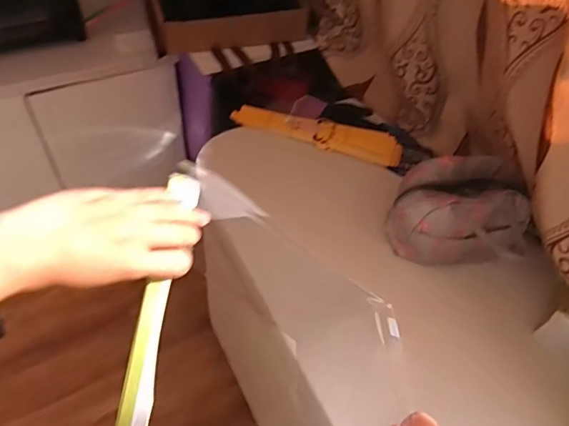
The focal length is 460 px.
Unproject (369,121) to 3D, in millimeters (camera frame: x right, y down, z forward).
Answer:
(196, -211, 1064)

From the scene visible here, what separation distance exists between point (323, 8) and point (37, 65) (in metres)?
0.731

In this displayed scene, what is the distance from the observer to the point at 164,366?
4.184 feet

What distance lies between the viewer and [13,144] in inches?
47.61

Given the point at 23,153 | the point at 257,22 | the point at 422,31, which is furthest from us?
the point at 23,153

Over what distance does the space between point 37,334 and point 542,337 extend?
4.217ft

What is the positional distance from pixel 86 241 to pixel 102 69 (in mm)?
1013

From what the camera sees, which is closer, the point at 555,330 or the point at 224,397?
the point at 555,330

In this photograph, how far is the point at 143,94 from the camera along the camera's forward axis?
1272 millimetres

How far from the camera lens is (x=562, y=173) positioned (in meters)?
0.669

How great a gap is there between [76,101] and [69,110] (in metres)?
0.031

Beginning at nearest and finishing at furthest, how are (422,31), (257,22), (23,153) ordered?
(422,31) → (257,22) → (23,153)

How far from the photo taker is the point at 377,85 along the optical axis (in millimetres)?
1134

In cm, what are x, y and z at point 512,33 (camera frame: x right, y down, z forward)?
(37.0, -29.2, 74.6)

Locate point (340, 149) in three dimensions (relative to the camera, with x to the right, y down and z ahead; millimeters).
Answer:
(123, -141, 1009)

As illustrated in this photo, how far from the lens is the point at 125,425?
31.3 centimetres

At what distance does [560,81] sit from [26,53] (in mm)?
1168

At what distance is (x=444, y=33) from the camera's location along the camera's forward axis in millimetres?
972

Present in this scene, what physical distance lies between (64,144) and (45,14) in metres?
0.326

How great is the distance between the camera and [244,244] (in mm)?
895

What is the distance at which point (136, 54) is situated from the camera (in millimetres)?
1194

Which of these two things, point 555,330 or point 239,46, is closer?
point 555,330

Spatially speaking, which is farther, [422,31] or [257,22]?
[257,22]
